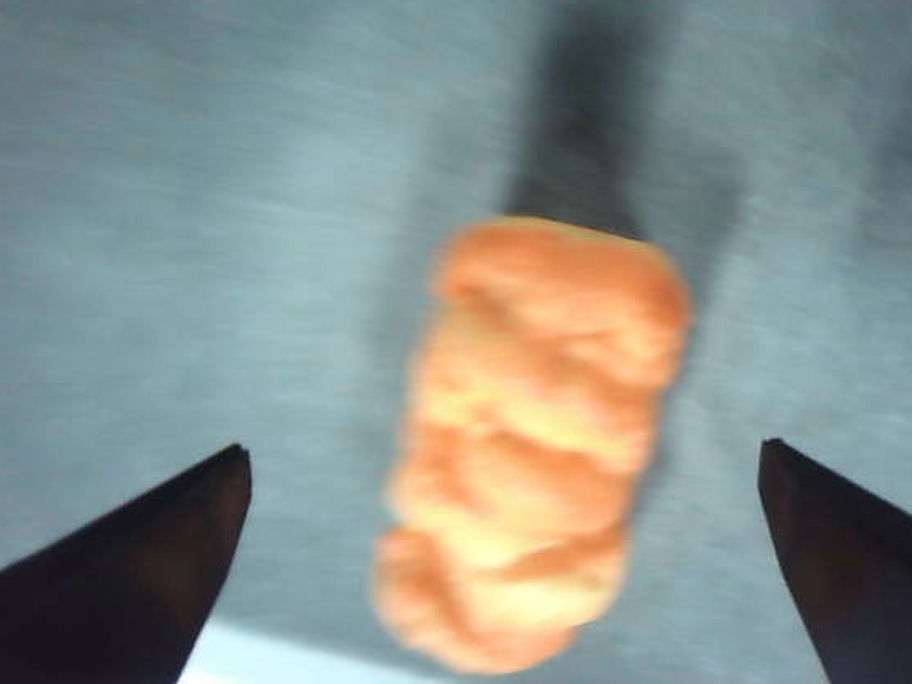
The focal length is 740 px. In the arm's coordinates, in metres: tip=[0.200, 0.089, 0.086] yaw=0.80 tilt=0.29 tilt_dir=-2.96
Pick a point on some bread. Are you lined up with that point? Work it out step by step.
Bread: pixel (532, 439)
Where the gripper would land: (537, 414)
Offset right in the picture ≈ -0.001 m
Offset up in the picture ≈ -0.006 m
Picture right, in the arm's axes = (cos(yaw), sin(yaw)) = (cos(0.80), sin(0.80)) = (0.697, 0.717)
Picture up, in the arm's axes = (-sin(yaw), cos(yaw)) = (-0.717, 0.697)
Move = offset right · picture right + offset up · picture up = -0.001 · (0.697, 0.717) + (-0.006) · (-0.717, 0.697) = (0.004, -0.005) m
Target = tip + move = (0.200, 0.089) + (0.004, -0.005) = (0.204, 0.084) m
Distance to move = √(0.004² + (-0.005)²) = 0.006 m
Lined up (within 0.02 m)? 0.006 < 0.02, so yes
